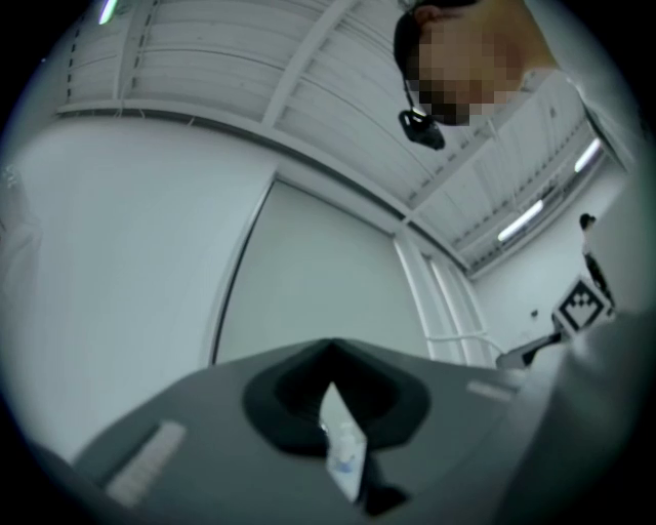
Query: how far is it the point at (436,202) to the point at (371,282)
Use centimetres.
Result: about 145.5 centimetres
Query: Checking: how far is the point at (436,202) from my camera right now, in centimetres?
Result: about 159.3 centimetres
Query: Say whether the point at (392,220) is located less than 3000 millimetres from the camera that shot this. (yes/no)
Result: yes
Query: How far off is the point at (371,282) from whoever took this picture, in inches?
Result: about 40.1 inches
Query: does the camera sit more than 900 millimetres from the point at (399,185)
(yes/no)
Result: yes
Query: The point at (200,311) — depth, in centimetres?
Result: about 33.3 centimetres
